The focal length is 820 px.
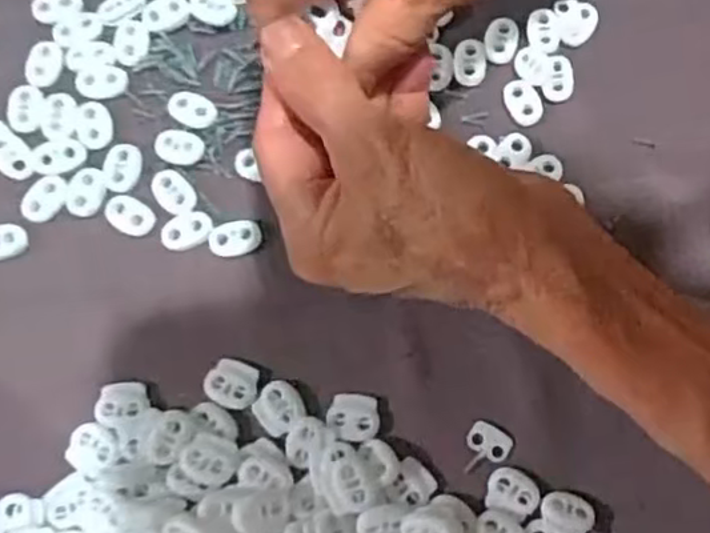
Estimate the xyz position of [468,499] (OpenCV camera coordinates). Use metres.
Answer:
(0.048, 0.097, 0.341)

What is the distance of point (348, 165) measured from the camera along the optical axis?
0.241 metres

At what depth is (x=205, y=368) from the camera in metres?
0.376

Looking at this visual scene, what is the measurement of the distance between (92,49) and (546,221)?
0.260 metres

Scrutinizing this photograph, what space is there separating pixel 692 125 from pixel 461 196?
18.5 centimetres

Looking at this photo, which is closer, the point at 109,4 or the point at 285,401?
the point at 285,401

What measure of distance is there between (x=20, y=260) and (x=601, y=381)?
272 mm

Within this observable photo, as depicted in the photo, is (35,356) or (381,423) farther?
(35,356)

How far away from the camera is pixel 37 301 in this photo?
1.287 ft

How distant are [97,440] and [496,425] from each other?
0.165m

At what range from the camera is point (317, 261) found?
0.260 m

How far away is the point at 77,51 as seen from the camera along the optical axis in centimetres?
40.9

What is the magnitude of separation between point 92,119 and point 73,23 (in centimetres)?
4.9

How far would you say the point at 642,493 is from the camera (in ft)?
1.092

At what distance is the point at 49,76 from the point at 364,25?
201 millimetres

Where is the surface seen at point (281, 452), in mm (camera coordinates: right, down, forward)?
(-28, 77, 357)

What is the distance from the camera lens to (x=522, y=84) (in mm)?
371

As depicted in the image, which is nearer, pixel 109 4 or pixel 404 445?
pixel 404 445

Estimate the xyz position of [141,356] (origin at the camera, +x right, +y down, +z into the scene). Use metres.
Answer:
(-0.088, 0.039, 0.383)

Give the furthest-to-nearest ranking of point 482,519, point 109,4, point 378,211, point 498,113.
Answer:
point 109,4, point 498,113, point 482,519, point 378,211

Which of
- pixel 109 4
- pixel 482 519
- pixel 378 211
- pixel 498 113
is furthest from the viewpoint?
pixel 109 4

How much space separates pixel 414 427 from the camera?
352mm

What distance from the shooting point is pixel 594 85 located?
0.368 metres
